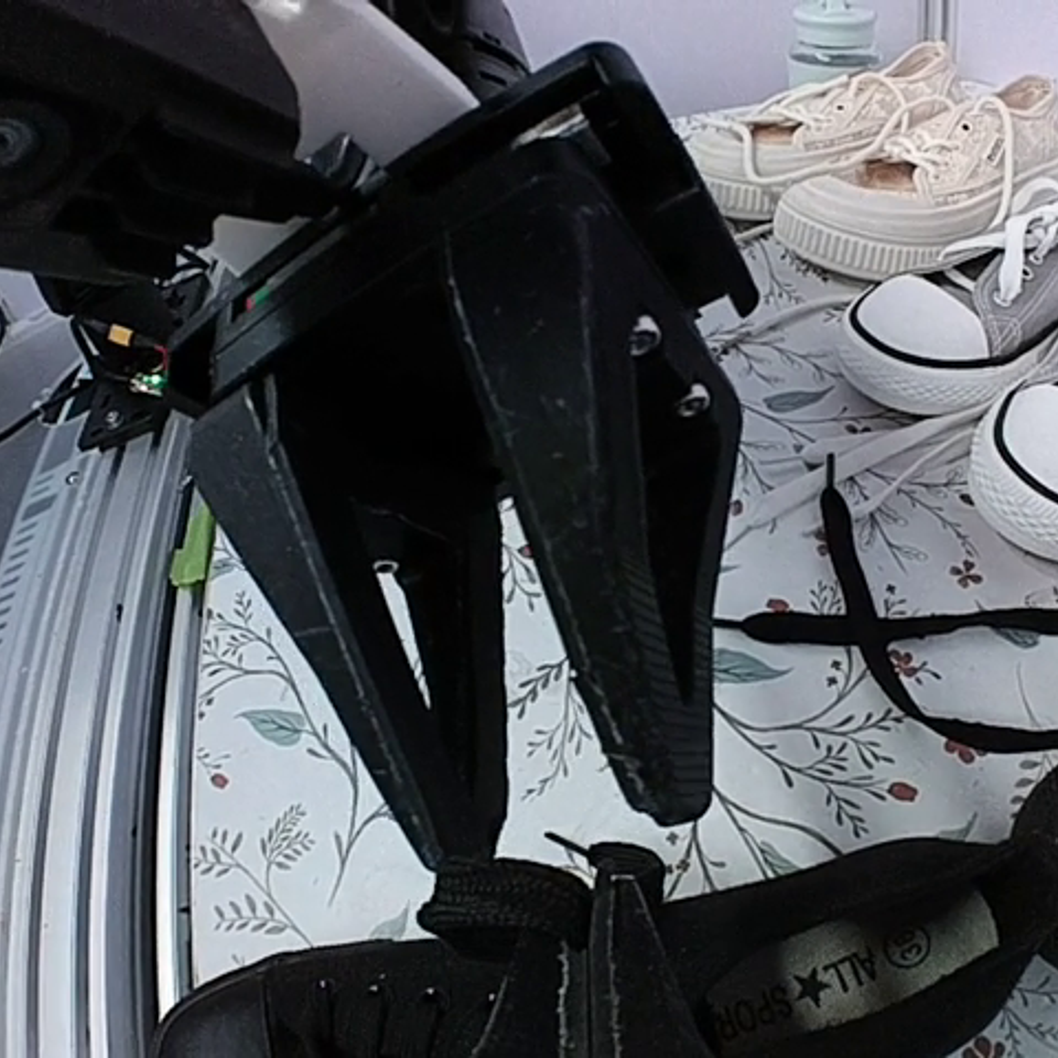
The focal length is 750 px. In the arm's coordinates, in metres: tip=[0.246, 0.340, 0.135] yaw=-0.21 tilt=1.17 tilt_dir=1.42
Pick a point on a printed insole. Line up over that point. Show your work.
Printed insole: pixel (838, 970)
Spot straight below the gripper: (661, 993)
Gap right in the picture ~ 0.049 m
Gap up in the picture ~ -0.001 m
Picture right, in the arm's axes = (cos(yaw), sin(yaw)) = (cos(-0.21), sin(-0.21)) = (0.978, -0.208)
Picture up, in the arm's axes = (-sin(yaw), cos(yaw)) = (0.208, 0.978)
Move = gap right * picture right + gap up * picture up = 0.049 * (0.978, -0.208) + (-0.001) * (0.208, 0.978) = (0.048, -0.011) m
Target = tip + move = (0.246, 0.340) + (0.048, -0.011) = (0.294, 0.329) m
Distance to move = sqrt(0.048**2 + (-0.011)**2) = 0.049 m
Lined up before the move (within 0.02 m)? 0.049 >= 0.02, so no
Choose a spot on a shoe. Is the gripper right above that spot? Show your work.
Shoe: pixel (942, 181)
Spot straight below the gripper: (661, 993)
Gap right in the picture ~ 0.198 m
Gap up in the picture ~ 0.357 m
Picture right, in the arm's axes = (cos(yaw), sin(yaw)) = (cos(-0.21), sin(-0.21)) = (0.978, -0.208)
Picture up, in the arm's axes = (-sin(yaw), cos(yaw)) = (0.208, 0.978)
Move = gap right * picture right + gap up * picture up = 0.198 * (0.978, -0.208) + 0.357 * (0.208, 0.978) = (0.268, 0.308) m
Target = tip + move = (0.246, 0.340) + (0.268, 0.308) = (0.514, 0.648) m
Distance to move = sqrt(0.268**2 + 0.308**2) = 0.408 m
Lined up (within 0.02 m)? 0.408 >= 0.02, so no
